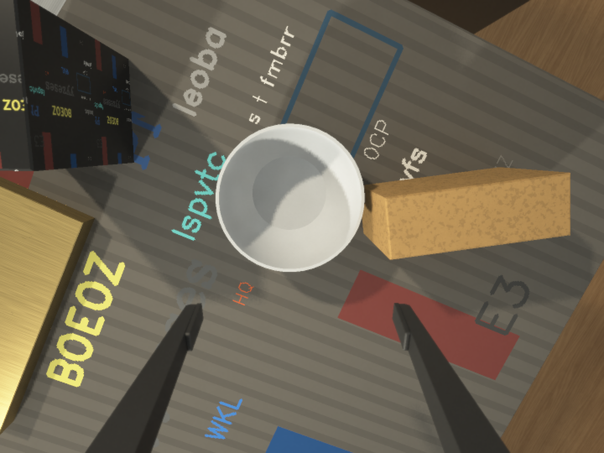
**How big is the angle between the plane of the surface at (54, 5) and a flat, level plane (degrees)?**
around 41 degrees

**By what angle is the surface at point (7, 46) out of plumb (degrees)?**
around 90 degrees

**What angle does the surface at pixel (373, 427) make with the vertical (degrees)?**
around 90 degrees

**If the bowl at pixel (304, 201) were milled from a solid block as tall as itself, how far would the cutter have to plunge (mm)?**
around 35 millimetres

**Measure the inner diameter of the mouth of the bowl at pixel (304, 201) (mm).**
around 79 millimetres

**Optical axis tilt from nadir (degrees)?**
around 11 degrees

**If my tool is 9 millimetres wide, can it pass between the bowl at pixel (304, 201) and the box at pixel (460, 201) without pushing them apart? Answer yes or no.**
no

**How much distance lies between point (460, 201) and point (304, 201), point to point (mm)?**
around 97 millimetres

